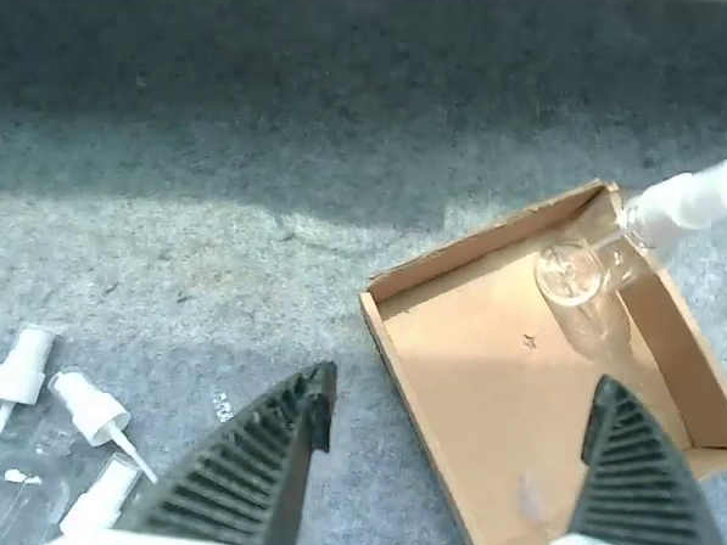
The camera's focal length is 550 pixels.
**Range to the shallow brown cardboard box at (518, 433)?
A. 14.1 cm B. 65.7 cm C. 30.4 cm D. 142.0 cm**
C

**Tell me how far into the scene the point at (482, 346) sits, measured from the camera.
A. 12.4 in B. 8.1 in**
A

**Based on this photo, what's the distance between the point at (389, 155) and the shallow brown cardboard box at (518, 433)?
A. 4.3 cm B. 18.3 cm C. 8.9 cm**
B

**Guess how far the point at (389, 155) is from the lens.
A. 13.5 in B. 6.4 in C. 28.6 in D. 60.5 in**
A

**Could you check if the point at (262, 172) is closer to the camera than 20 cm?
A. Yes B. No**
B

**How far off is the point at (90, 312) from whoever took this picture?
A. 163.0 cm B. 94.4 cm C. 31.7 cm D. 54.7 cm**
C

